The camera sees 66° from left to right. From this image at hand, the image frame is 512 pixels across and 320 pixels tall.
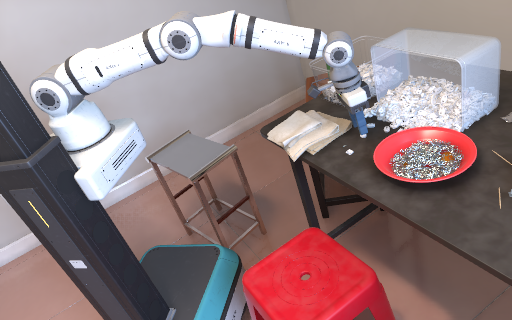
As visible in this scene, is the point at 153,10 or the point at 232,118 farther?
the point at 232,118

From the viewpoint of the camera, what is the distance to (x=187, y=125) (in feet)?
8.63

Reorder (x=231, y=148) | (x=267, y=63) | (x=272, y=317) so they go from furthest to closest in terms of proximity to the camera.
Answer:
(x=267, y=63) > (x=231, y=148) > (x=272, y=317)

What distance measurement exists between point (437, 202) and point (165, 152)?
4.216 feet

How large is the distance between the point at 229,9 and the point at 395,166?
75.60 inches

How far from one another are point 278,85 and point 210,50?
596 millimetres

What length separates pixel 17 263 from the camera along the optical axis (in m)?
2.32

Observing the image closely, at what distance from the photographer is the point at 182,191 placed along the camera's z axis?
6.485 feet

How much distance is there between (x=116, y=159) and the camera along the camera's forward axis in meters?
1.08

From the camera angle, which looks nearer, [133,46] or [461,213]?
[461,213]

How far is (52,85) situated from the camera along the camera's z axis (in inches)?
39.98

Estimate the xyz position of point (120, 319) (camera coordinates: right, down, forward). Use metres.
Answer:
(-0.420, 0.495, 1.223)

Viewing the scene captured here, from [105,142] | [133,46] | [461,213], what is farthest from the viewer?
[105,142]

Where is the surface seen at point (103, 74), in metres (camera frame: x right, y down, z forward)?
(-0.387, -0.217, 1.000)

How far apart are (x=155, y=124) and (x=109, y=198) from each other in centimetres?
55.8

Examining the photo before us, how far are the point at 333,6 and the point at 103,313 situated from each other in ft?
6.42

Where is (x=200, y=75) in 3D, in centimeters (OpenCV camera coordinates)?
(-35.9, -54.7, 255.3)

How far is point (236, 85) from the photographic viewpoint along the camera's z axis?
8.884 feet

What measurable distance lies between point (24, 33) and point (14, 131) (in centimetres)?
142.4

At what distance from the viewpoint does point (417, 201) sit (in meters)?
0.82

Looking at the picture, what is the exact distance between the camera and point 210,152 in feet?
5.54

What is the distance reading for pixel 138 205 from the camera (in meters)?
2.46

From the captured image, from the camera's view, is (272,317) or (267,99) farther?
(267,99)
